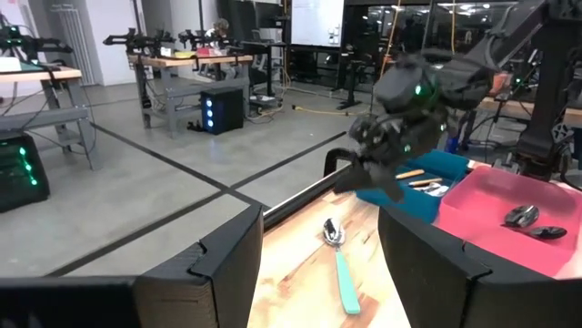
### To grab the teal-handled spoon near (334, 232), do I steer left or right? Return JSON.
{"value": "right"}

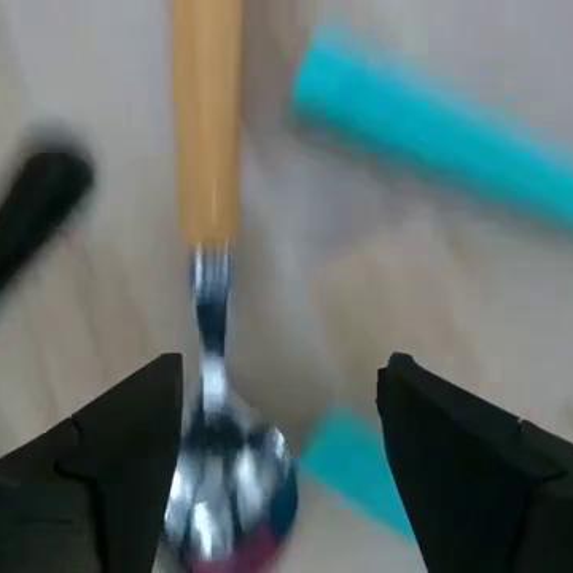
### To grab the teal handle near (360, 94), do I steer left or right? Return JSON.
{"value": "right"}

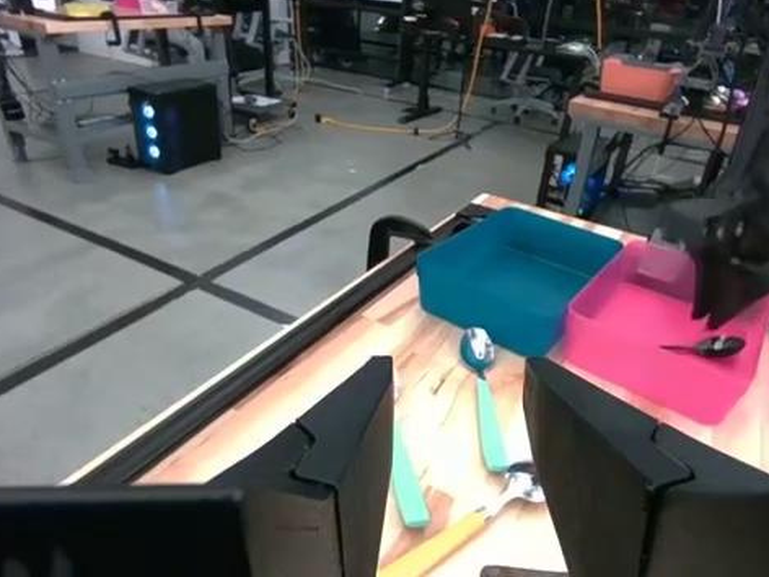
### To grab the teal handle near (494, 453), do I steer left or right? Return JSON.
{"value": "right"}

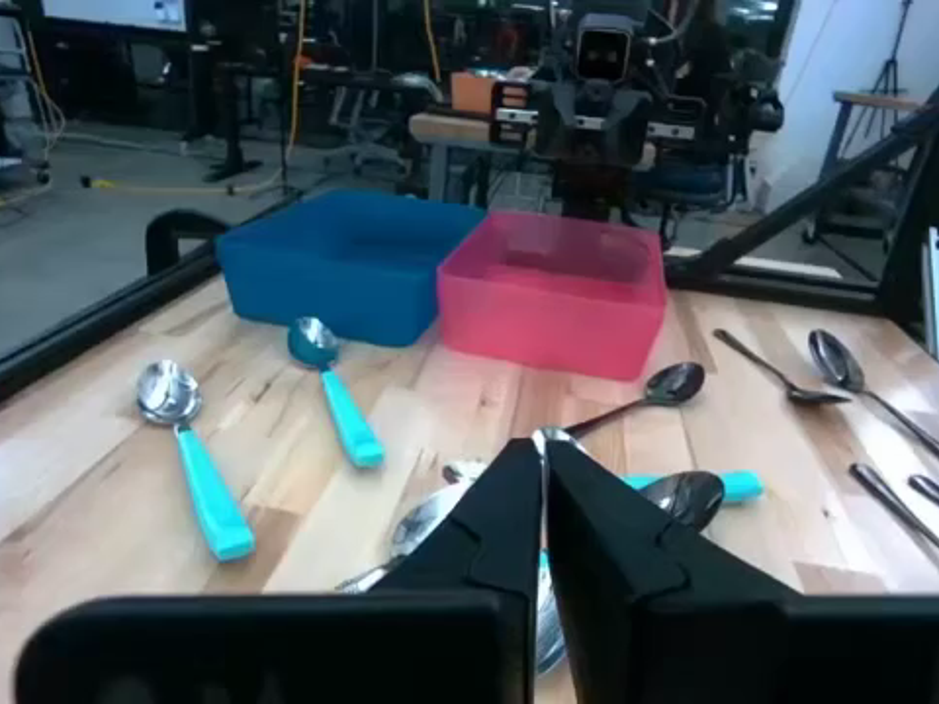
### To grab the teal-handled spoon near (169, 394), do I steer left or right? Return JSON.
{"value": "left"}

